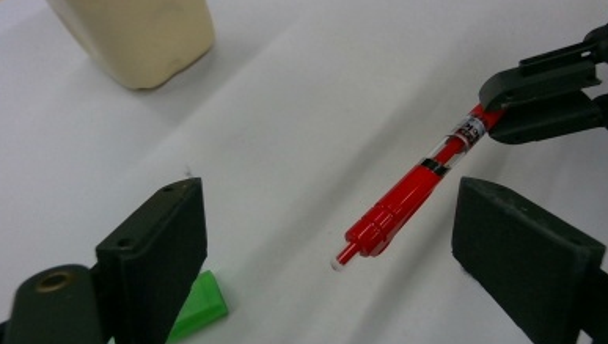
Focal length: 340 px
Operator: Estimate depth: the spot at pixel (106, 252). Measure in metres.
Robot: Roughly 0.064 m from the viewpoint.
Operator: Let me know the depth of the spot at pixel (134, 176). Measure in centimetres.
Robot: Close to 22.1 cm.
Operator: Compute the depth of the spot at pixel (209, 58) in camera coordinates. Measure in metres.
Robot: It's roughly 0.272 m from the lens.
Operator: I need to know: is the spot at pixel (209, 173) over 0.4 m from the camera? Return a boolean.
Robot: false
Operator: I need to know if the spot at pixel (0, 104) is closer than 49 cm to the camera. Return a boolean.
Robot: true
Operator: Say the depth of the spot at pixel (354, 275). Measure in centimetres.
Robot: That's 19.3 cm.
